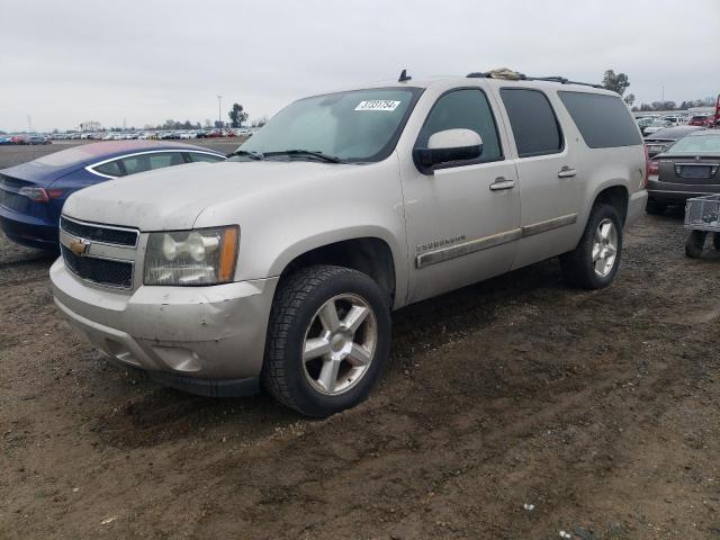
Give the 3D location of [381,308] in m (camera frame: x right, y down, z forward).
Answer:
(0.13, 0.22, 3.37)

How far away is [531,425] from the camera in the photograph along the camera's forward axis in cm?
316

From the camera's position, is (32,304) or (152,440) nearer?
(152,440)

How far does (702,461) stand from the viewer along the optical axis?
9.18 ft

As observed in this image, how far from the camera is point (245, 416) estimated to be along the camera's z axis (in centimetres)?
333

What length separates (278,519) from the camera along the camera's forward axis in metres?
2.45

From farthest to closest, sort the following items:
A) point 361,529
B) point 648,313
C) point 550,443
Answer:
point 648,313 > point 550,443 > point 361,529

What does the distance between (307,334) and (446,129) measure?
5.60ft

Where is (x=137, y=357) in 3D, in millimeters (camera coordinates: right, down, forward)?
(-1103, 433, 2928)

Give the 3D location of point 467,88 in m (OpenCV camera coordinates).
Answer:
(0.76, -1.29, 4.20)

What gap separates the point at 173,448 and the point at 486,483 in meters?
1.58

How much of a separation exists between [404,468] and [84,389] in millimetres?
2201

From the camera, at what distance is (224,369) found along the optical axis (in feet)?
9.37

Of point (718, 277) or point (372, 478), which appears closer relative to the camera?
point (372, 478)

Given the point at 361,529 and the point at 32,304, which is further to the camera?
the point at 32,304

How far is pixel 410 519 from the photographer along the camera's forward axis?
2.43m

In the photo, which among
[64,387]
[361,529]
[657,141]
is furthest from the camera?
[657,141]

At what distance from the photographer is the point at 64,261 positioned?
3.48m

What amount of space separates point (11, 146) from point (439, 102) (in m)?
67.0

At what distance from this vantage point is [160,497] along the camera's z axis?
2.62 metres

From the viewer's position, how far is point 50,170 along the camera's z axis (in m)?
6.64

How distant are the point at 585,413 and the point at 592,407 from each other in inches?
3.6

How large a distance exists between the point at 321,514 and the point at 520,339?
2406mm
